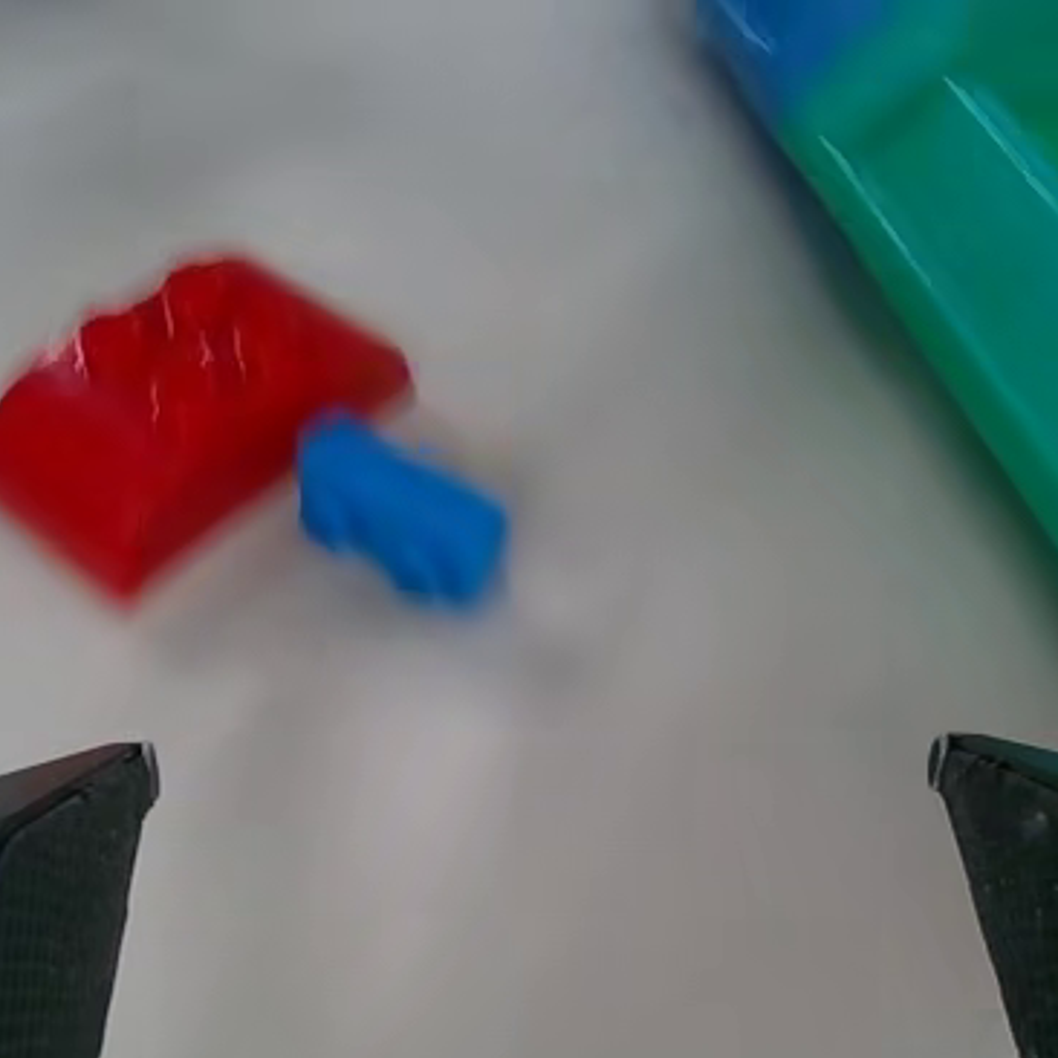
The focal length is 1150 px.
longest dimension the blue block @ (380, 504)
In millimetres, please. Best guess, 34mm.
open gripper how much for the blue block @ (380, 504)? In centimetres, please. The blue block @ (380, 504): about 1.7cm.
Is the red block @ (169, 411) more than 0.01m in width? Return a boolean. true
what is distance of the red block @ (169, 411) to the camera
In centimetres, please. About 16.2cm from the camera.
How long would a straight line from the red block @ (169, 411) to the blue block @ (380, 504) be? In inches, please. approx 1.3in
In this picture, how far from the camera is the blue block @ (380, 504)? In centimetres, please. Its depth is about 16.6cm.
